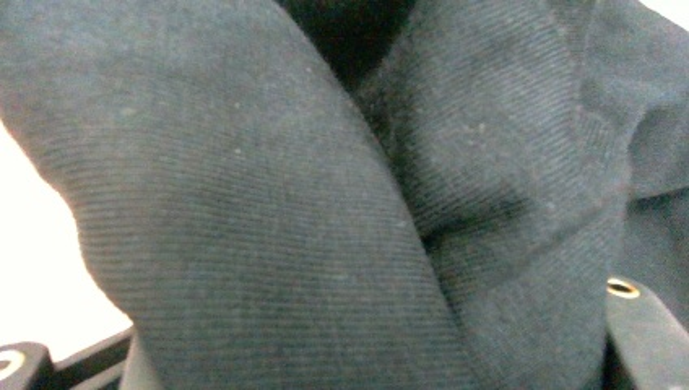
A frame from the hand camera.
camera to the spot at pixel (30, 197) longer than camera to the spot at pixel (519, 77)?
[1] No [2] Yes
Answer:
[2] Yes
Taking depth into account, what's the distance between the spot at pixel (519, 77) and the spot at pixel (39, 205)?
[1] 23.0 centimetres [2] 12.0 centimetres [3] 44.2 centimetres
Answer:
[1] 23.0 centimetres
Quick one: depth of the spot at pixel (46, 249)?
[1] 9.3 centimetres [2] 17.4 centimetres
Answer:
[2] 17.4 centimetres
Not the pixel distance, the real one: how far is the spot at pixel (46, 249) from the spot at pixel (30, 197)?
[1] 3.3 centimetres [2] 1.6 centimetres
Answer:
[1] 3.3 centimetres
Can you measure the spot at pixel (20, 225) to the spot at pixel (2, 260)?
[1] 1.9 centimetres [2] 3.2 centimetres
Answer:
[1] 1.9 centimetres
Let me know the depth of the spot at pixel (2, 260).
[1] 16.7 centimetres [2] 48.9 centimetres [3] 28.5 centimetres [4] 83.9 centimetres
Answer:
[1] 16.7 centimetres
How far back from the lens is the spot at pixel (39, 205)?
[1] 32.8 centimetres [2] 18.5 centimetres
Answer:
[2] 18.5 centimetres
